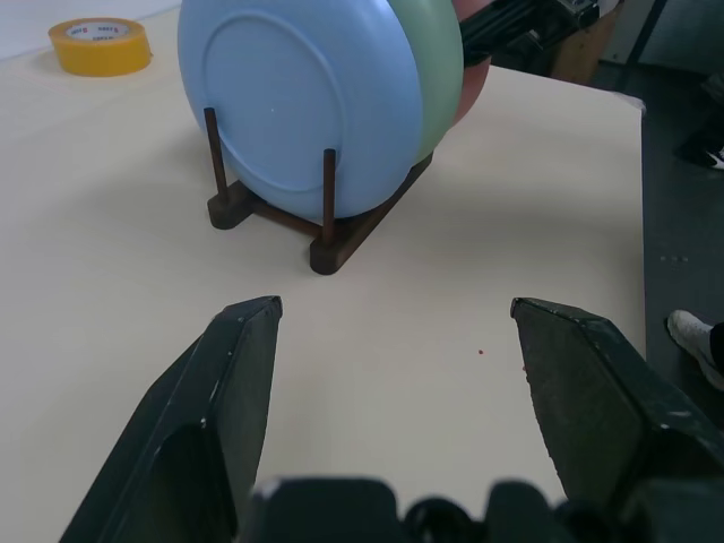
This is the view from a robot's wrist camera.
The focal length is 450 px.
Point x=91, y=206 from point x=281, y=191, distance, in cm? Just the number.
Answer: 16.2
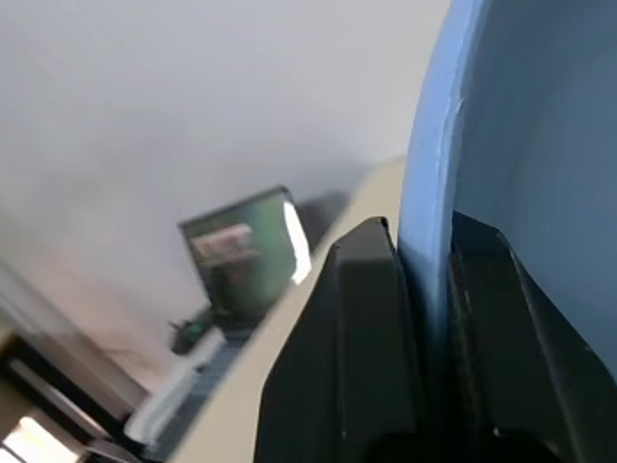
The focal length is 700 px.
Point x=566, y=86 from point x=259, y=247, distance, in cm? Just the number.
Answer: 95.2
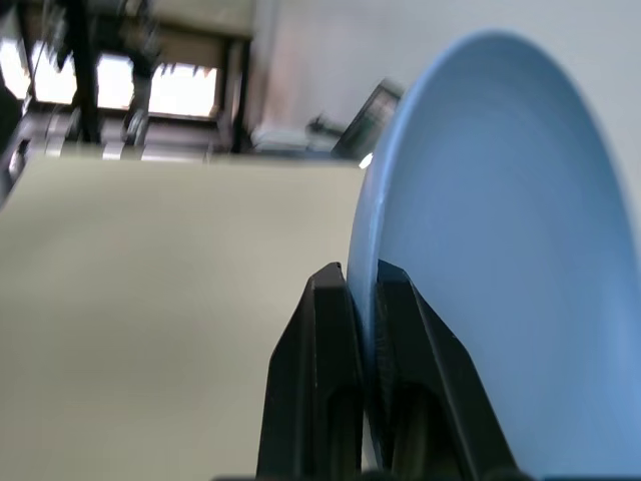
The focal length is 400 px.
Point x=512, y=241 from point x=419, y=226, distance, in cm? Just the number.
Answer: 5.1
